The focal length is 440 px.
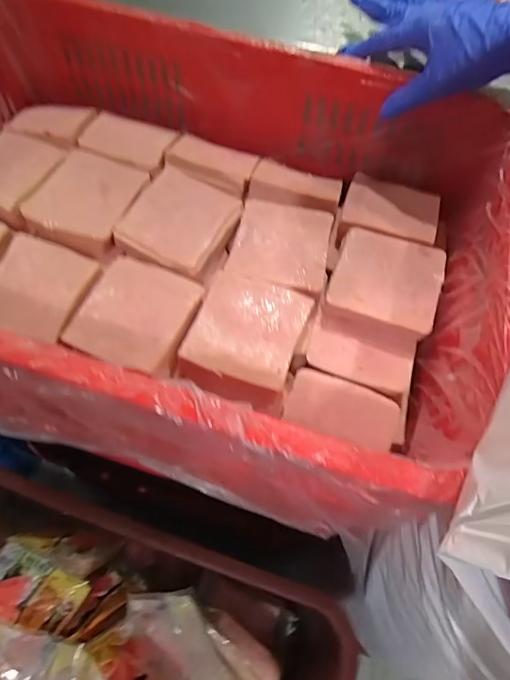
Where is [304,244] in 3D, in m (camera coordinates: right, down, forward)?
(0.045, -0.088, 0.409)

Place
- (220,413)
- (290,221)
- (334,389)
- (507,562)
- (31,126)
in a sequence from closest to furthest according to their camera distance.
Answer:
1. (507,562)
2. (220,413)
3. (334,389)
4. (290,221)
5. (31,126)

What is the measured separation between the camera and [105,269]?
1.284ft

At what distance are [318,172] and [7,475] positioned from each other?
46.8cm

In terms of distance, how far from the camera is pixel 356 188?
17.77 inches

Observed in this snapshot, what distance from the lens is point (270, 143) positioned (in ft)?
1.619

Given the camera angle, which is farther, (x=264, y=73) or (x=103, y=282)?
(x=264, y=73)

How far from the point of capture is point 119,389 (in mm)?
247

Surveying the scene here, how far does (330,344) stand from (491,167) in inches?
8.12

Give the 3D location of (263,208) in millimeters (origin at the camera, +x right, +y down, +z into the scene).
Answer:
(8, -128, 432)

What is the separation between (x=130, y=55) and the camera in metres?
0.453

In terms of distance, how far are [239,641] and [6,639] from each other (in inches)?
10.20

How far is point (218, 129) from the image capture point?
493 mm

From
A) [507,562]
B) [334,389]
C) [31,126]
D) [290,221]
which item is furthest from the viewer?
[31,126]

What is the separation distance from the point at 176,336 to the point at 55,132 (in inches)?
11.04

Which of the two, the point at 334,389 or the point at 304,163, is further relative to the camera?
the point at 304,163

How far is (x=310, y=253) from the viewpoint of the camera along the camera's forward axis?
0.403 metres

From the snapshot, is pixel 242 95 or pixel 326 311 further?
pixel 242 95

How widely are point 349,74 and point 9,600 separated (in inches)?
26.72

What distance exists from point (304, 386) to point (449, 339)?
0.408 feet

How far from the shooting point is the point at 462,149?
0.406 meters

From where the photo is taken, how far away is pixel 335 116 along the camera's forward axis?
45.1 cm

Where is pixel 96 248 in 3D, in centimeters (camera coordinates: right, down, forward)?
(-15.2, -8.8, 42.2)
